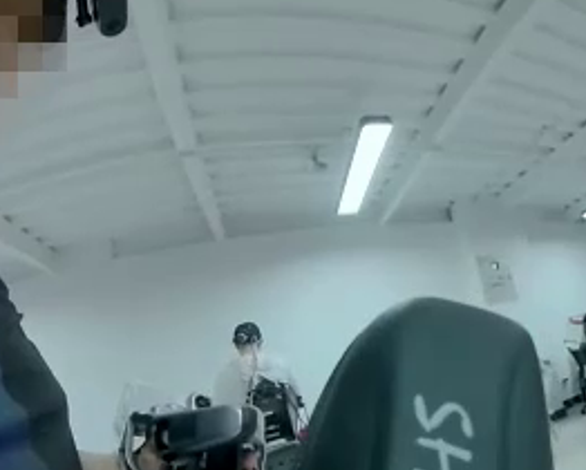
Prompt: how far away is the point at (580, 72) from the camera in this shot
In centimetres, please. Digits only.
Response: 195.4

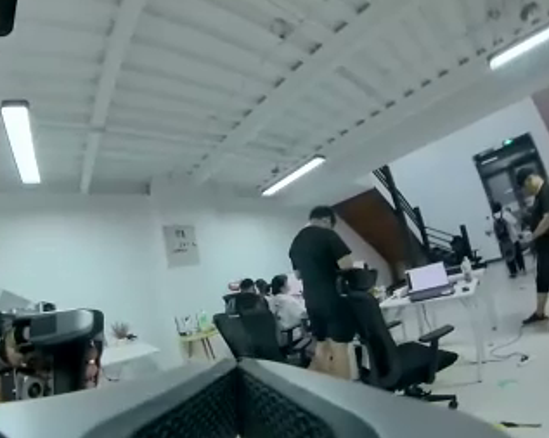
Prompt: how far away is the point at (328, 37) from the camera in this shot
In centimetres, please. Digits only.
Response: 197.7

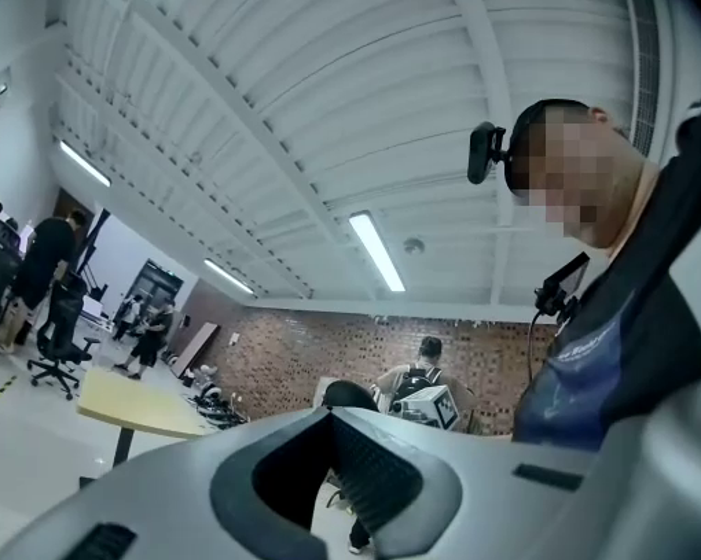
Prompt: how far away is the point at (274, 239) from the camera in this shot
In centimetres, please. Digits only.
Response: 303.4

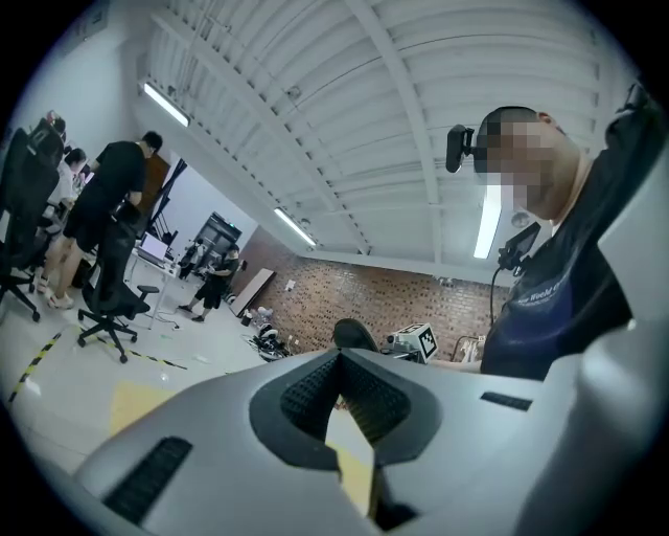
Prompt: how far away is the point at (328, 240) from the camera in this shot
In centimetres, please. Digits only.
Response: 404.7

